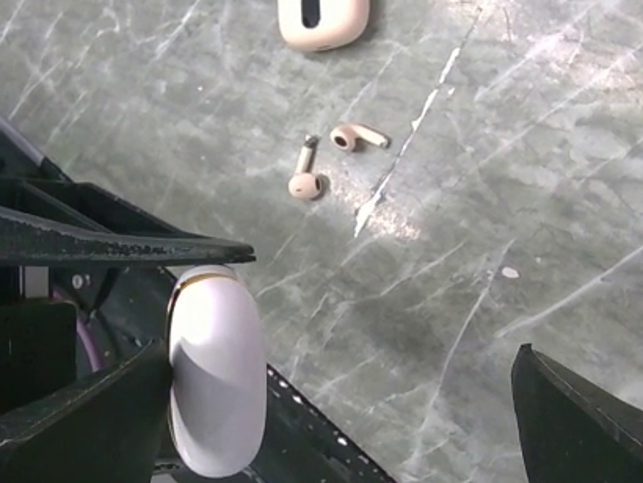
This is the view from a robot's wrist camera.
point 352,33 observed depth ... 13.1 inches
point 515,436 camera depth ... 11.7 inches
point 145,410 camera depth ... 5.2 inches
